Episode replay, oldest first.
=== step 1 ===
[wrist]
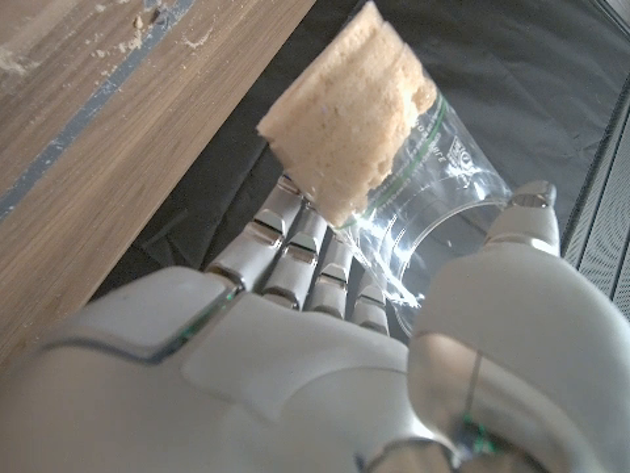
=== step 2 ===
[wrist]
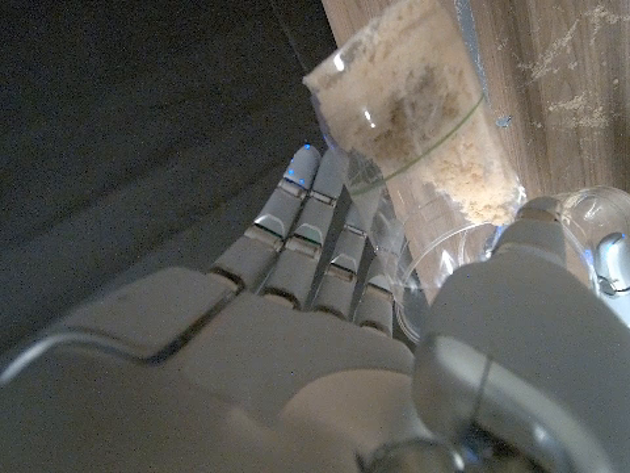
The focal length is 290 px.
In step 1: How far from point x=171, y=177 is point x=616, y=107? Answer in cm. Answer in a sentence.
Taking depth into account, point x=616, y=107 and point x=171, y=177 are 119.5 cm apart.
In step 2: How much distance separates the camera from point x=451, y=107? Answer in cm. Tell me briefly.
The camera depth at point x=451, y=107 is 9.7 cm.
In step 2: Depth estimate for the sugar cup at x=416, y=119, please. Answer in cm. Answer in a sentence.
The distance from the camera to the sugar cup at x=416, y=119 is 9.6 cm.
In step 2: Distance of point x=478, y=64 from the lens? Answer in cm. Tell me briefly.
Measured from the camera, point x=478, y=64 is 35.9 cm away.
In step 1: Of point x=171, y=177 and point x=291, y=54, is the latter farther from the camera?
yes
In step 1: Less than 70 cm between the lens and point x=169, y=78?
yes
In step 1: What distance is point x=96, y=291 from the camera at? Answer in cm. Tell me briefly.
Point x=96, y=291 sits 54.0 cm from the camera.
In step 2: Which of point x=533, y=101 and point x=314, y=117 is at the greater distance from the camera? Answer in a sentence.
Out of point x=533, y=101 and point x=314, y=117, the one further from the camera is point x=314, y=117.
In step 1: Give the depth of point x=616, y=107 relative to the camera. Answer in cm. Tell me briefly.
The camera is separated from point x=616, y=107 by 75.8 cm.
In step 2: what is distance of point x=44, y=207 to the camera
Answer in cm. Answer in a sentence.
The distance from the camera to point x=44, y=207 comes out to 42.3 cm.
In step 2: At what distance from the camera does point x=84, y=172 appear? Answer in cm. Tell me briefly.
The range from the camera to point x=84, y=172 is 43.7 cm.
